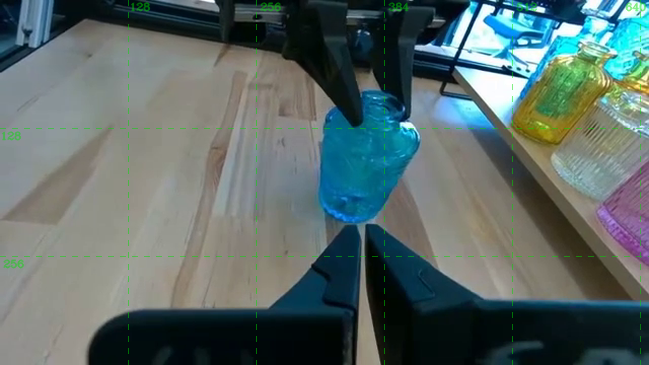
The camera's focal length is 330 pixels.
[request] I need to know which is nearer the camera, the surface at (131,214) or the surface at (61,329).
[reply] surface at (61,329)
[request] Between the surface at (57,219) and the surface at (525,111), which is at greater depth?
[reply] surface at (525,111)
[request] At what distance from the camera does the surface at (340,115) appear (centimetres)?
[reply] 22.3
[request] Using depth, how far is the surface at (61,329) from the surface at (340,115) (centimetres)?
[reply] 20.0
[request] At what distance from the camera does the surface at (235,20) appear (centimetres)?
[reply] 20.7
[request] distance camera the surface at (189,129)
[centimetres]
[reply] 31.7
